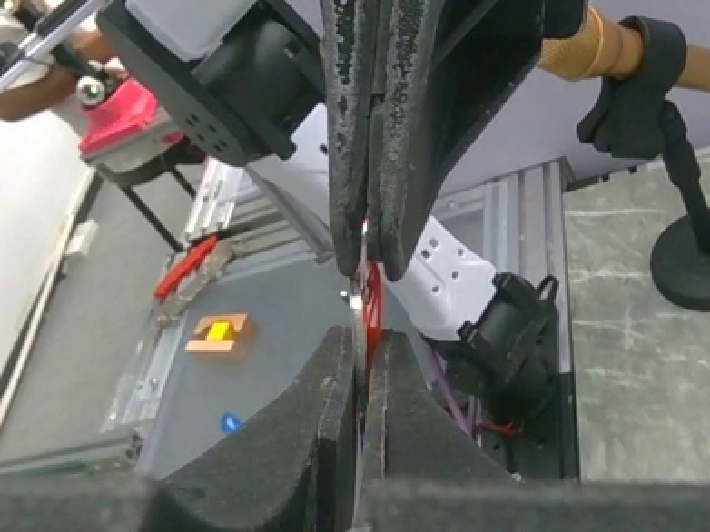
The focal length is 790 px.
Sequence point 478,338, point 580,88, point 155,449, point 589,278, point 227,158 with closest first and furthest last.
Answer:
1. point 227,158
2. point 478,338
3. point 589,278
4. point 580,88
5. point 155,449

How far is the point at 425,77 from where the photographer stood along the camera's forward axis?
0.418ft

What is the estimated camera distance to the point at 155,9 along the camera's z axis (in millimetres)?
425

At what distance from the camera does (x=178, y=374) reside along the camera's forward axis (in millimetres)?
970

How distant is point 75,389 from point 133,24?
2226 mm

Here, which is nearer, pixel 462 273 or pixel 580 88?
pixel 462 273

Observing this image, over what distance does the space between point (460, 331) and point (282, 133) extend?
0.658 ft

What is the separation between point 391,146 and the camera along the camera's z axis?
12.5cm

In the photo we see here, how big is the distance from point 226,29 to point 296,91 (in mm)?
76

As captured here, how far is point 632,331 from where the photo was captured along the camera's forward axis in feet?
2.256

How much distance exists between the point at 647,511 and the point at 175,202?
2208 millimetres

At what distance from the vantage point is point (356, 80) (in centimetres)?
12.7

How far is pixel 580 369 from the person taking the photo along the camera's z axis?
689 mm

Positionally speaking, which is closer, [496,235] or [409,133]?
[409,133]

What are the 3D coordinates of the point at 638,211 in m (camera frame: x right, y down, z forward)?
(0.283, -0.054, 0.770)

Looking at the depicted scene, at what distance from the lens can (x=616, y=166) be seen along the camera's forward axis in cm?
83.6

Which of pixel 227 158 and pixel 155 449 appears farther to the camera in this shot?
pixel 155 449

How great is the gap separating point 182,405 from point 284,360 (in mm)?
139

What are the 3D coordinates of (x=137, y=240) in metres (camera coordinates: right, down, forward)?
(-0.787, -0.094, 2.910)

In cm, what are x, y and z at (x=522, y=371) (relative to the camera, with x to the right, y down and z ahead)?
(13.8, 8.6, 64.1)

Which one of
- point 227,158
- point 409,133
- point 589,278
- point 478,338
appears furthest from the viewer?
point 589,278

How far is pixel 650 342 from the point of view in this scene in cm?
67.0

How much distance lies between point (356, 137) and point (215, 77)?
1.185 ft
